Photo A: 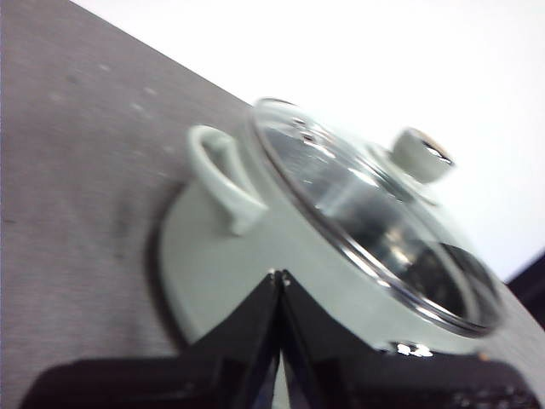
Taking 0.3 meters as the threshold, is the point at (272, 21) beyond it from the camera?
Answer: Yes.
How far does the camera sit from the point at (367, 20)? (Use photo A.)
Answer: Maybe 0.747 meters.
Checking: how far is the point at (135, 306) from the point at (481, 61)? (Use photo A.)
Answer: roughly 0.894 meters
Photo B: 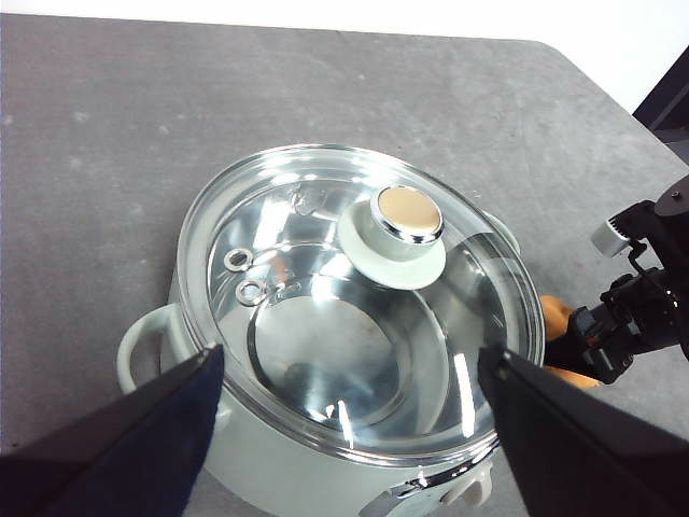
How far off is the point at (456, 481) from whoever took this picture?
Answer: Roughly 0.268 meters.
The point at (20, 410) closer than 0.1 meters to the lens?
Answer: No.
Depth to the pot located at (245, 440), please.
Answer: Roughly 0.257 meters from the viewpoint.
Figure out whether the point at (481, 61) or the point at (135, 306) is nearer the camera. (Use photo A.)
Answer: The point at (135, 306) is in front.
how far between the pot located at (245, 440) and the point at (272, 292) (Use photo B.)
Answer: Around 0.112 meters, point to point.
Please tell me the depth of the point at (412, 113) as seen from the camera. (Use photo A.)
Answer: It's 0.908 meters away.
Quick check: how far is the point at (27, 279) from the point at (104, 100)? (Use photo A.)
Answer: About 0.271 meters.
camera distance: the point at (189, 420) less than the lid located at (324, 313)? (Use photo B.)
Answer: Yes.
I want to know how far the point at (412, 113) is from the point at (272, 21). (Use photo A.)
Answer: ~0.401 meters
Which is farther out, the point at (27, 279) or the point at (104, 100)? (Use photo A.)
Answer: The point at (104, 100), by depth.
